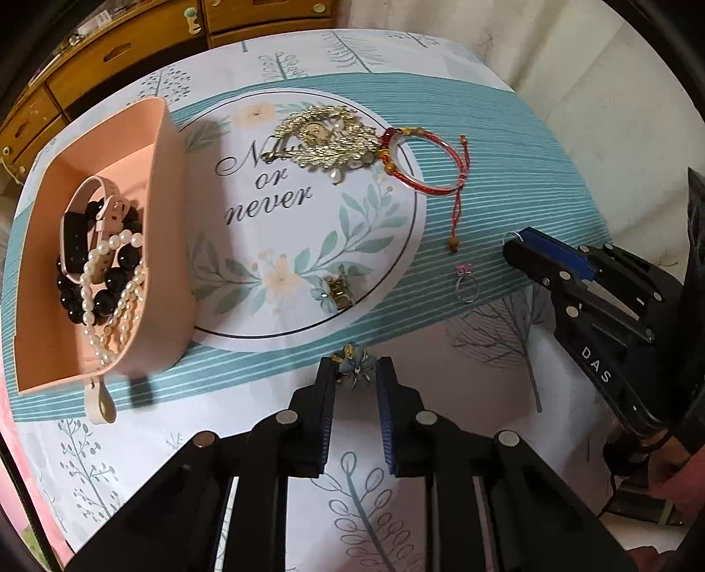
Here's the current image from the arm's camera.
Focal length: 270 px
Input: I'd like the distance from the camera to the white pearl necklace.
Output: 11.6 cm
